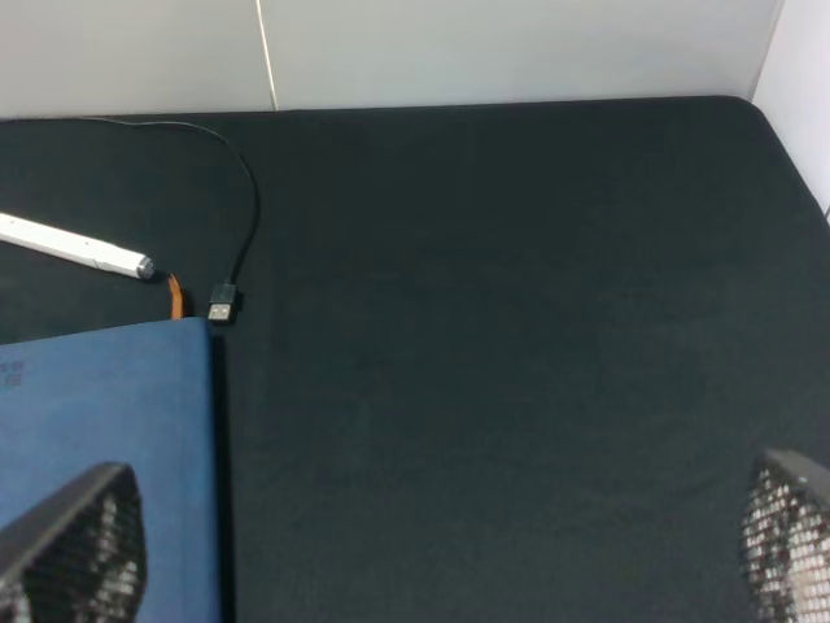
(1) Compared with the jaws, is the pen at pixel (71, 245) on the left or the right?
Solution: Left, judging by the image.
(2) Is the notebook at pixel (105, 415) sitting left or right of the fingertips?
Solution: It's left for the notebook at pixel (105, 415).
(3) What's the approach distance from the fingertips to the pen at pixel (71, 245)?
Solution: It's 38.0 cm.
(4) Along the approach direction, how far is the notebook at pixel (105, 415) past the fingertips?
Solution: 24.6 cm from the fingertips.
